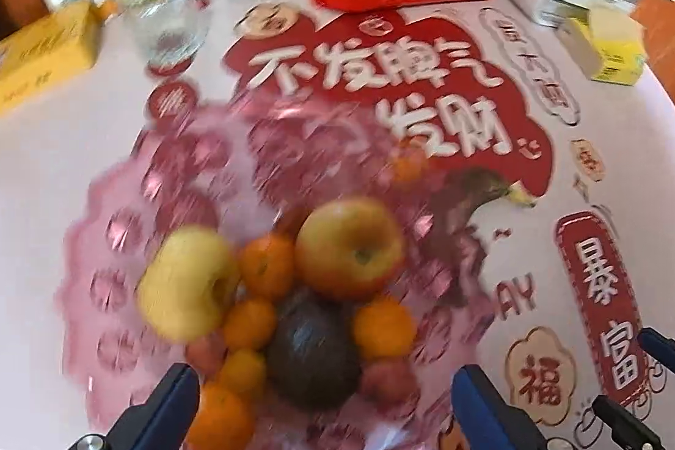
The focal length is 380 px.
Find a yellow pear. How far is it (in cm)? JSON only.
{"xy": [186, 293], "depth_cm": 20.7}
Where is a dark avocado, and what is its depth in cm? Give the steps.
Pixel: (311, 356)
Edge pixels: (267, 363), (353, 342)
Size in pixels = sqrt((353 - 267)**2 + (363 - 342)**2) = 89 px
Actual size ~ 5.3 cm
Distance from the camera = focal length * actual size / size in pixels = 380 * 5.3 / 89 = 22.6 cm
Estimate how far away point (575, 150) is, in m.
0.353
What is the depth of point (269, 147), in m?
0.270
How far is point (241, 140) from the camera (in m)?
0.264
